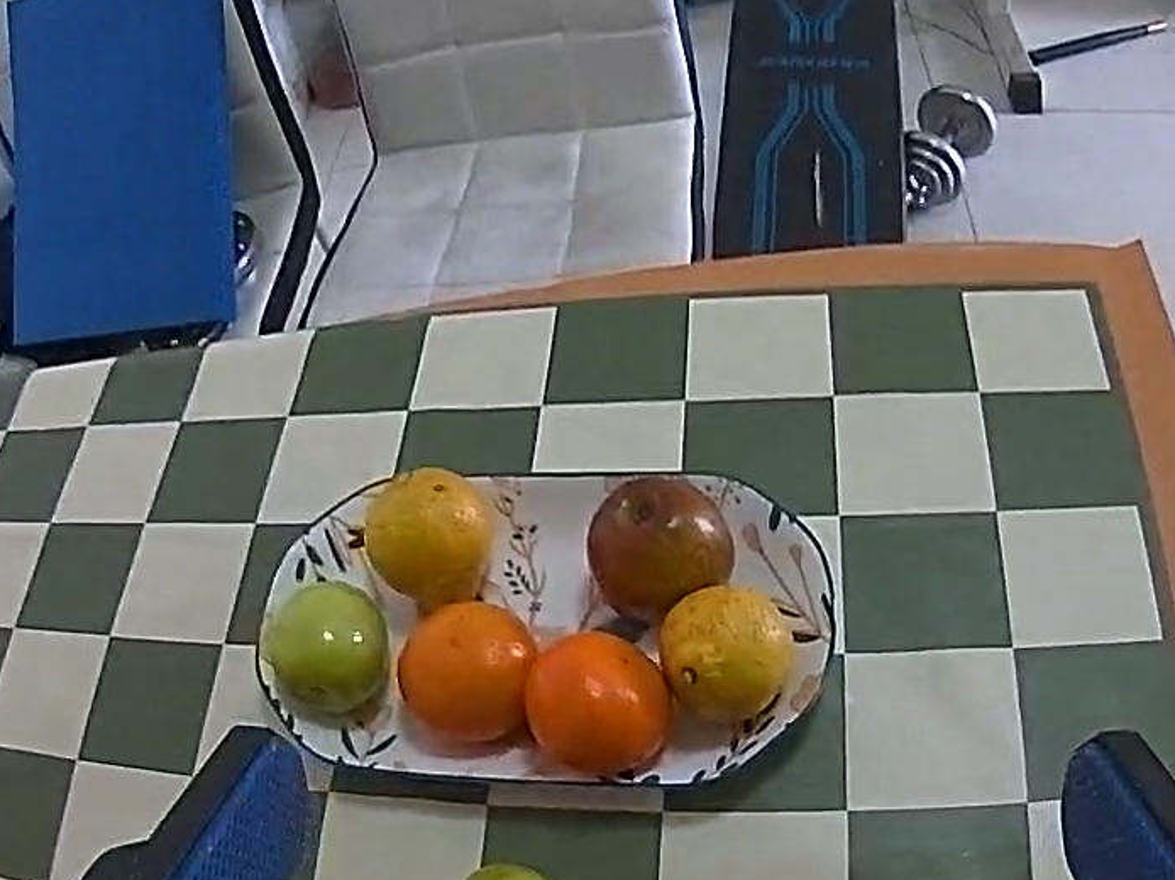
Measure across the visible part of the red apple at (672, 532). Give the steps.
True size: about 6.5 cm
Edges: (593, 579), (719, 505)
Size in pixels = sqrt((719 - 593)^2 + (579 - 505)^2) = 146 px
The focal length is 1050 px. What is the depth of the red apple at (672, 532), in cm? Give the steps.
Depth = focal length * true size / size in pixels = 1050 * 6.5 / 146 = 46.7 cm
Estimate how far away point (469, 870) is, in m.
0.436
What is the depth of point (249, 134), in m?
1.188
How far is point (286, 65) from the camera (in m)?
2.077
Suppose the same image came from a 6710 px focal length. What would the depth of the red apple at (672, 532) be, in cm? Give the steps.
Depth = focal length * true size / size in pixels = 6710 * 6.5 / 146 = 298.7 cm
